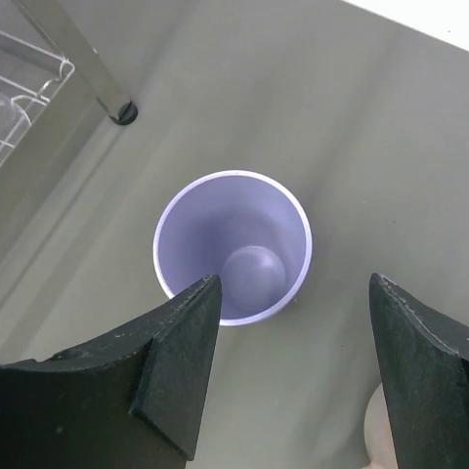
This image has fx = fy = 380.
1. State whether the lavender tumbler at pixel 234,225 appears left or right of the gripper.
left
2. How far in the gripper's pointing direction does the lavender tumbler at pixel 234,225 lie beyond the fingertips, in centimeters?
Roughly 8.7 cm ahead of the tips.
